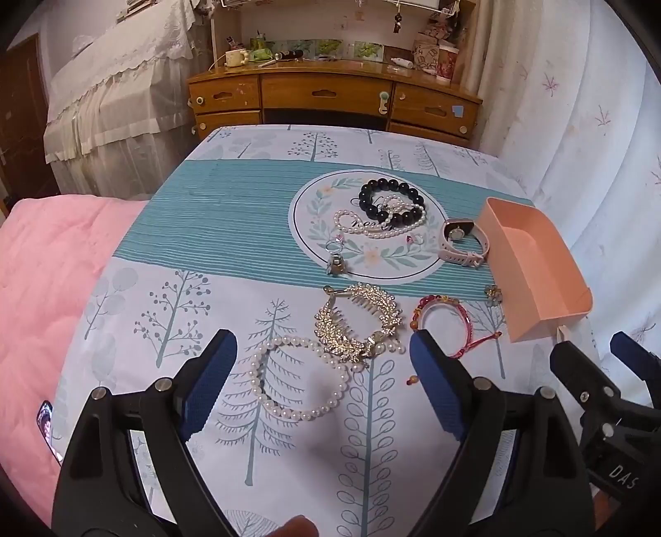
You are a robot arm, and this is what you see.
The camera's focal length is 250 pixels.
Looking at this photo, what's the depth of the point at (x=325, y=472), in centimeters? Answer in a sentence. Measured from the camera, the point at (x=325, y=472) is 13.3 cm away.
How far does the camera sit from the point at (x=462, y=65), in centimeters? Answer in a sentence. Looking through the camera, the point at (x=462, y=65) is about 76.5 cm away.
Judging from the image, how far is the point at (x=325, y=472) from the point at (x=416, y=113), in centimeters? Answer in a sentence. The real-world distance between the point at (x=325, y=472) and the point at (x=416, y=113) is approximately 101.0 cm.
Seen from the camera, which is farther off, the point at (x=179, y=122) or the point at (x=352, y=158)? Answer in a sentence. When the point at (x=179, y=122) and the point at (x=352, y=158) are compared by camera distance, the farther is the point at (x=179, y=122).
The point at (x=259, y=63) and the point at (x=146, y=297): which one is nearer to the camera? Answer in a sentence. Between the point at (x=259, y=63) and the point at (x=146, y=297), the one closer to the camera is the point at (x=146, y=297).
